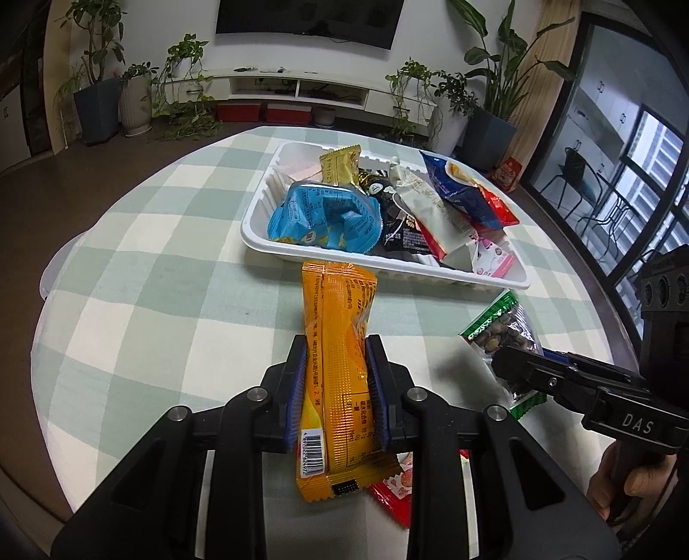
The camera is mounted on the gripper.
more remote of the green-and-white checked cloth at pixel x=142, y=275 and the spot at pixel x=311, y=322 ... green-and-white checked cloth at pixel x=142, y=275
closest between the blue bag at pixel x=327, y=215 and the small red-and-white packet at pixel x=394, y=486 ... small red-and-white packet
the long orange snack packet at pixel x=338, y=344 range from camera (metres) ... 0.106
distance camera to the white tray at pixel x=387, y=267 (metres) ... 0.188
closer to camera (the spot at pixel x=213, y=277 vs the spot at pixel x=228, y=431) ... spot at pixel x=228, y=431
